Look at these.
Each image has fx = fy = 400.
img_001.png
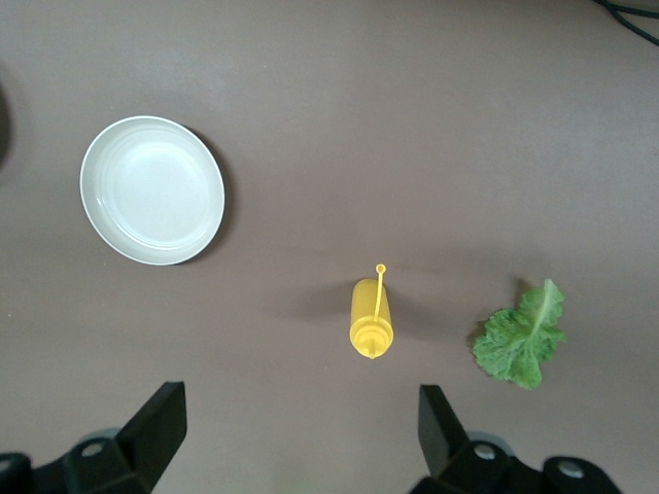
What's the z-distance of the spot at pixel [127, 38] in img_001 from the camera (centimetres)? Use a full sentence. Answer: The spot at pixel [127, 38] in img_001 is at a depth of 51.1 cm.
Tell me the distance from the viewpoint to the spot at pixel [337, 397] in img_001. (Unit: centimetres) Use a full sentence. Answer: The spot at pixel [337, 397] in img_001 sits 61.6 cm from the camera.
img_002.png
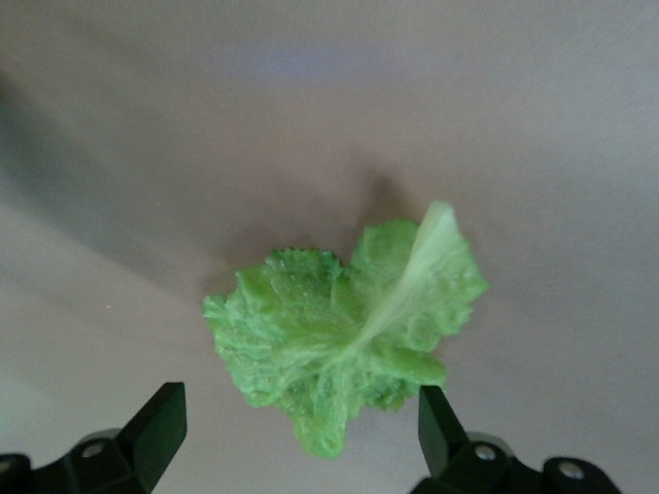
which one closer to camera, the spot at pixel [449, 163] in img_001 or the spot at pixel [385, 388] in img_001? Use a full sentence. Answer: The spot at pixel [449, 163] in img_001 and the spot at pixel [385, 388] in img_001 differ in depth, and the closer of them is the spot at pixel [449, 163] in img_001.
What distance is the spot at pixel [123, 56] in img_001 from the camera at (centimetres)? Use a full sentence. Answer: The z-distance from the camera to the spot at pixel [123, 56] in img_001 is 51.7 cm.
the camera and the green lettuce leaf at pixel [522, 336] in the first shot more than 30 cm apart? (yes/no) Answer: yes
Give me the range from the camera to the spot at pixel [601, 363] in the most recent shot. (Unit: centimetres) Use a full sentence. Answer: Measured from the camera, the spot at pixel [601, 363] in the most recent shot is 18.6 cm away.
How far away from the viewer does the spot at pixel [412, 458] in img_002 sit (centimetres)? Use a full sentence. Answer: The spot at pixel [412, 458] in img_002 lies at roughly 24.6 cm from the camera.
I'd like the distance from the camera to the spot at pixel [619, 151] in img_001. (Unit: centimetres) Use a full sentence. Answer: The spot at pixel [619, 151] in img_001 sits 50.6 cm from the camera.
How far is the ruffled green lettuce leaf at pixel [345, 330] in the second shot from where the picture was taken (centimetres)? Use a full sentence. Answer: The estimated depth of the ruffled green lettuce leaf at pixel [345, 330] in the second shot from the camera is 18.0 cm.
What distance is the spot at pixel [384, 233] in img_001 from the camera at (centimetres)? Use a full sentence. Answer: The distance from the camera to the spot at pixel [384, 233] in img_001 is 55.0 cm.
